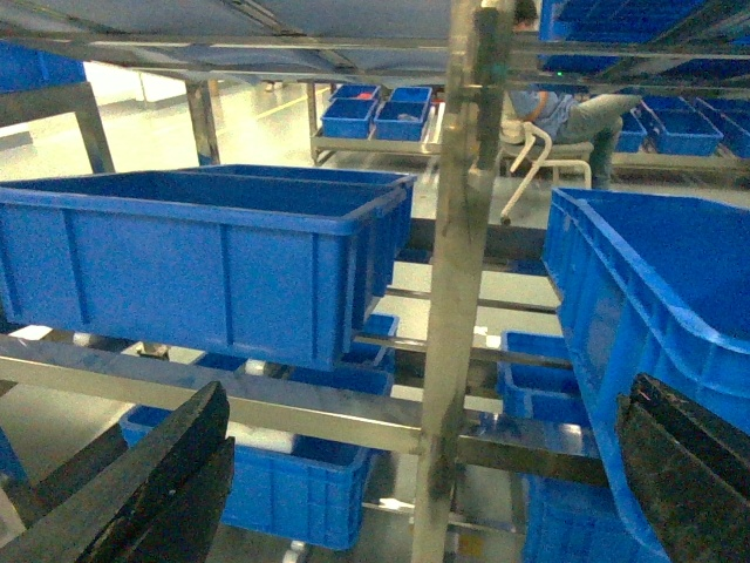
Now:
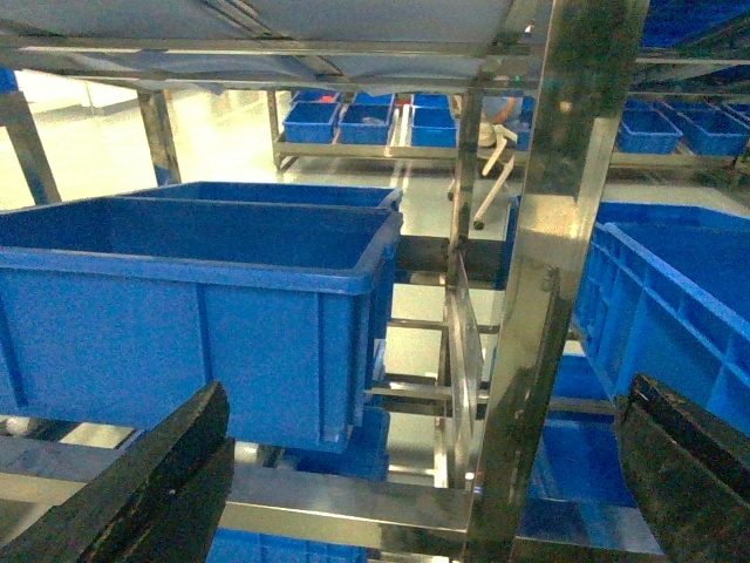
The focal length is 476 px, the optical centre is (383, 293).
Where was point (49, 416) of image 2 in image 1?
[105, 333]
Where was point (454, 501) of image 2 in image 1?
[412, 407]
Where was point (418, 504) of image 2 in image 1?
[386, 409]
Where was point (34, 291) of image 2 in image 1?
[99, 229]
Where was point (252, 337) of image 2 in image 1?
[262, 269]
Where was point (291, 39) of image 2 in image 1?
[304, 35]
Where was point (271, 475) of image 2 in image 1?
[272, 382]
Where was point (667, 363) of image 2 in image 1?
[601, 305]
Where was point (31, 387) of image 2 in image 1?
[92, 309]
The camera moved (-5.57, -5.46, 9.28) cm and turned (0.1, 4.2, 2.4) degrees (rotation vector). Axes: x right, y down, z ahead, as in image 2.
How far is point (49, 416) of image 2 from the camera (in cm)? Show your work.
Same point in image 1: (105, 333)
Lens distortion: small
With the camera's turn undone = (105, 333) rotated by (-0.1, -4.2, -2.4) degrees = (58, 349)
Shift in y = 349 - 416 = -67 px
Pixels from centre = 349 - 293 = 56 px
Depth = (focal length × move down - pixels from centre × move ahead) / shift = (476 × (-5.46) - 56 × 9.28) / (-67) = (-2598.96 - 519.68) / (-67) = -3118.64 / (-67) = 46.5 cm
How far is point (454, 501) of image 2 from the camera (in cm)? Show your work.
Same point in image 1: (412, 407)
Lens distortion: small
With the camera's turn undone = (412, 407) rotated by (-0.1, -4.2, -2.4) degrees = (382, 407)
Shift in y = 407 - 501 = -94 px
Pixels from centre = 407 - 293 = 114 px
Depth = (focal length × move down - pixels from centre × move ahead) / shift = (476 × (-5.46) - 114 × 9.28) / (-94) = (-2598.96 - 1057.92) / (-94) = -3656.88 / (-94) = 38.9 cm
